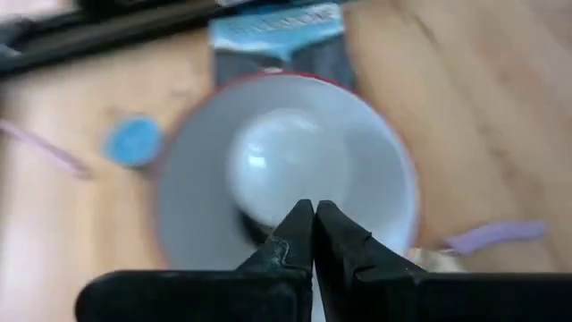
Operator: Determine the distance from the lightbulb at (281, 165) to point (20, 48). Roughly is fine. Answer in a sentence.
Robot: I get 378 millimeters.
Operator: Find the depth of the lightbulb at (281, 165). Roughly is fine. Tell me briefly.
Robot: 124 millimeters, roughly.
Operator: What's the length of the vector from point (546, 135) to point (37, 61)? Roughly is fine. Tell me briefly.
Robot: roughly 531 millimeters
